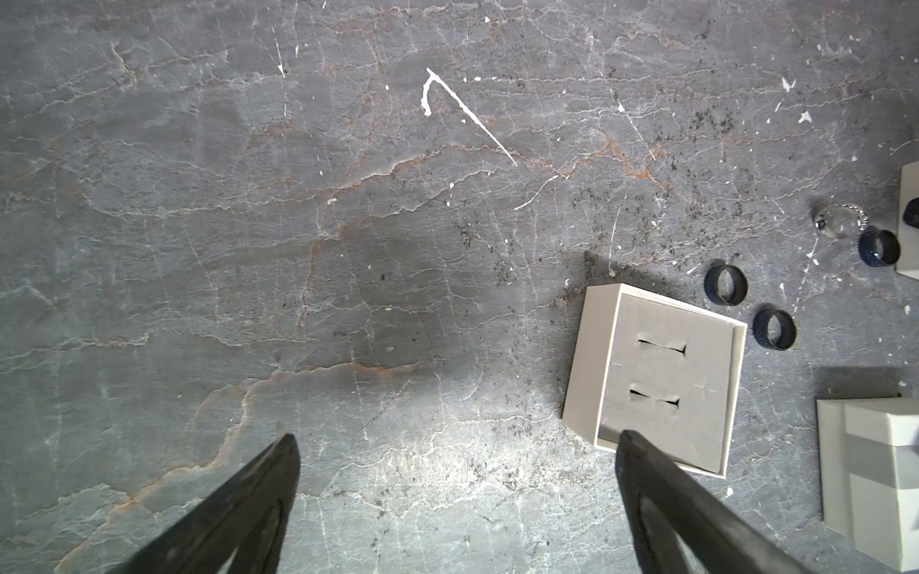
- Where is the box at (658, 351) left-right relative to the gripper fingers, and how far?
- 0.101 metres to the right
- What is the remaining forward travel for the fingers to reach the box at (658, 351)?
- 0.066 metres
